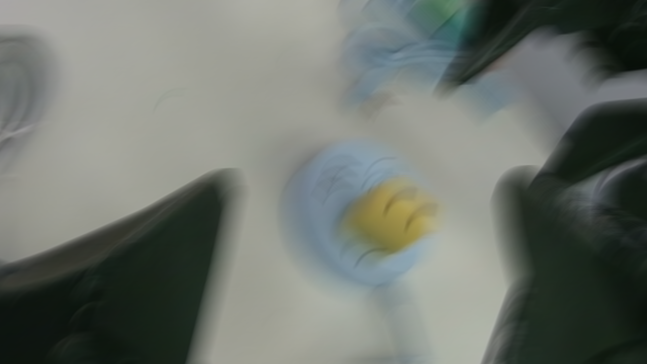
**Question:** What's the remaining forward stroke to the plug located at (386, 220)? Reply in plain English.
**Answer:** About 59 mm, forward only.

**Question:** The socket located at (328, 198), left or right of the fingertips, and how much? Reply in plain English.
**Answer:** It's 28 mm to the left.

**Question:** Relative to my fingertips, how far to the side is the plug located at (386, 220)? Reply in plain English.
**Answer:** Roughly 11 mm to the right.

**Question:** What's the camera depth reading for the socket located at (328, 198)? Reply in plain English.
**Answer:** That's 323 mm.

